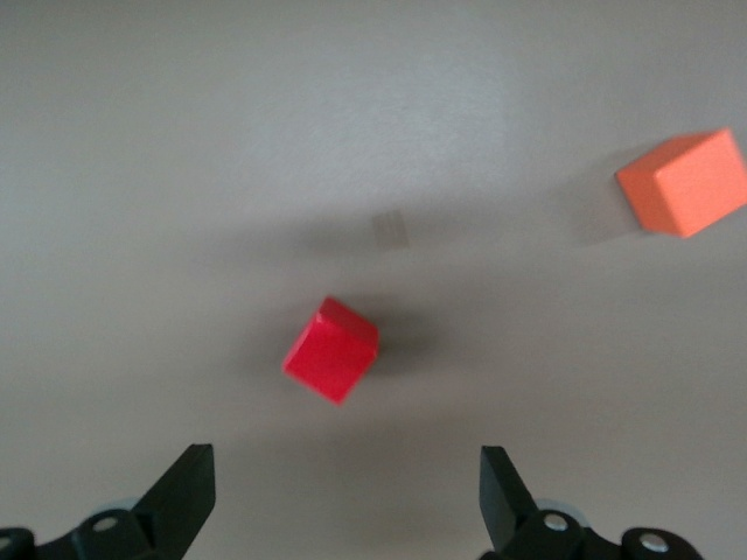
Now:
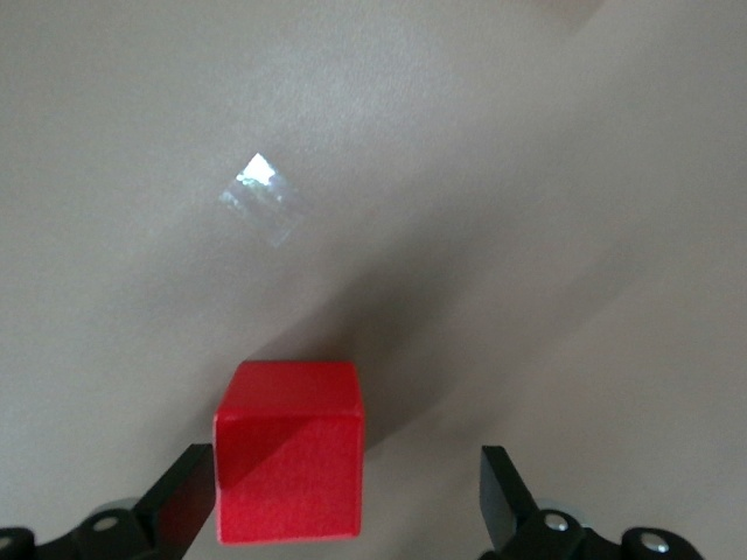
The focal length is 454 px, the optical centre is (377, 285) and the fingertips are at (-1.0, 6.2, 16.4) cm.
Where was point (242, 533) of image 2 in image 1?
[297, 368]
